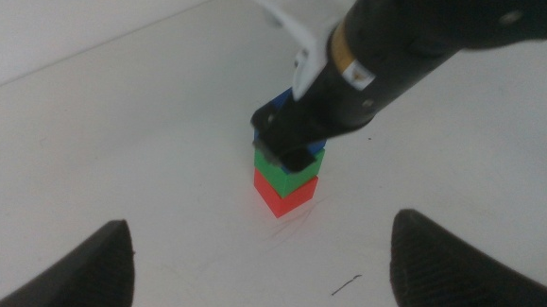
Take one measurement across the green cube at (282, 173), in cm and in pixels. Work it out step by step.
Real span ≈ 5.8 cm
Opposite edges: (261, 173), (316, 173)
Apparent span = 316 − 261 = 55 px
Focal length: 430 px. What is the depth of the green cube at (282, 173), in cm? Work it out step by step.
Depth = focal length × real span ÷ apparent span = 430 × 5.8 ÷ 55 = 45.3 cm
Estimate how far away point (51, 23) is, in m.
0.575
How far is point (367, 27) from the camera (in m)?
0.224
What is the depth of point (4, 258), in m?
0.470
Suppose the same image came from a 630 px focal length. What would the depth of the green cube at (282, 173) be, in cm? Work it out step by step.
Depth = focal length × real span ÷ apparent span = 630 × 5.8 ÷ 55 = 66.4 cm
